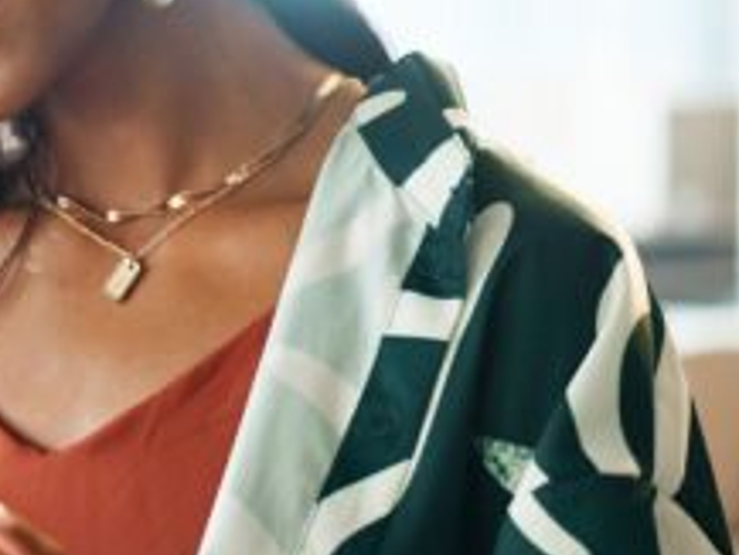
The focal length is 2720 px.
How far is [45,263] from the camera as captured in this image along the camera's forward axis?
1529 millimetres

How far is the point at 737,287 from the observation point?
7.16 metres

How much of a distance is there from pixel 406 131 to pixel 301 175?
9cm

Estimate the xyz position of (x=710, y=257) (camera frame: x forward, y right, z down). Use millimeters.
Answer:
(7312, 897, -56)

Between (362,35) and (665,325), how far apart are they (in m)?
0.27

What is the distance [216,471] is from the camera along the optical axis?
54.8 inches

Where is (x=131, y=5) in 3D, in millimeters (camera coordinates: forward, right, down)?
(1478, -130, -149)

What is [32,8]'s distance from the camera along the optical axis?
1.37 metres

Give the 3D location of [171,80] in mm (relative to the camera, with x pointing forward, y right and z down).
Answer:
(1505, -109, -109)

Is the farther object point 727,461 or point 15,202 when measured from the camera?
point 727,461

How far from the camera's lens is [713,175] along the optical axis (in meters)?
7.58

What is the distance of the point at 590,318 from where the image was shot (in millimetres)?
1325

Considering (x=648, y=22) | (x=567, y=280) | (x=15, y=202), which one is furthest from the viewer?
(x=648, y=22)

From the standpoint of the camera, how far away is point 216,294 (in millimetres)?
1464

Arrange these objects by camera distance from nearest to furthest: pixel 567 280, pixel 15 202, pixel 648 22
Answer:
pixel 567 280 → pixel 15 202 → pixel 648 22

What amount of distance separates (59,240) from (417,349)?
0.28 meters

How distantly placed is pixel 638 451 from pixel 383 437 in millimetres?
130

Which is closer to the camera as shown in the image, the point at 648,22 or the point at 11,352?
the point at 11,352

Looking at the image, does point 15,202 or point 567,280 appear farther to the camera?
point 15,202

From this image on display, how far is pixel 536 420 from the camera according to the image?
4.32 ft

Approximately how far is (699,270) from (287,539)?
19.8 ft

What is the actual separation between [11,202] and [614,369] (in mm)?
434

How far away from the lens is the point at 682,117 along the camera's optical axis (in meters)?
7.55
